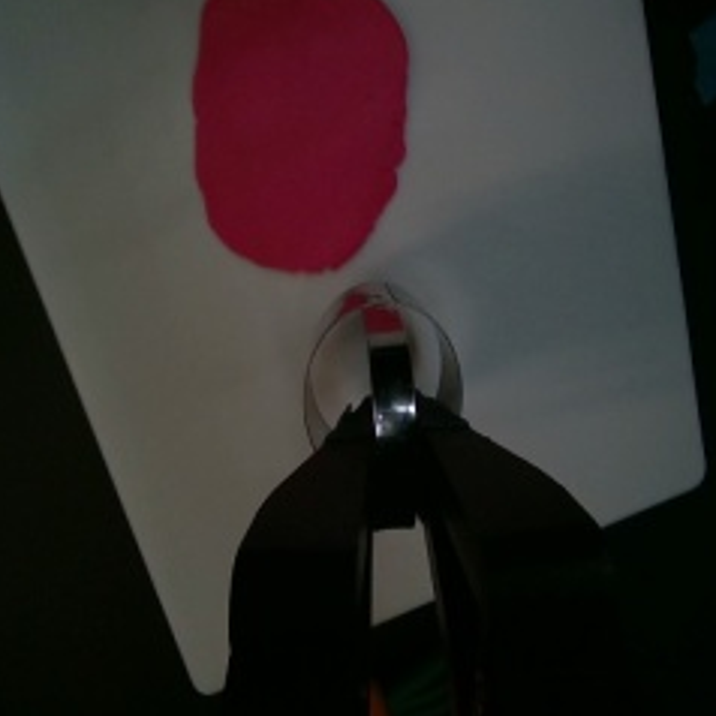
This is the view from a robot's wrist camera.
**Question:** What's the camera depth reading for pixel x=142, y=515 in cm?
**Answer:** ~21.1 cm

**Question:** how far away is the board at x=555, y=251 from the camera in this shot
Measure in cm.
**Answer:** ~20.0 cm

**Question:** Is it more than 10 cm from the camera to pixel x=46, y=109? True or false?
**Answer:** true

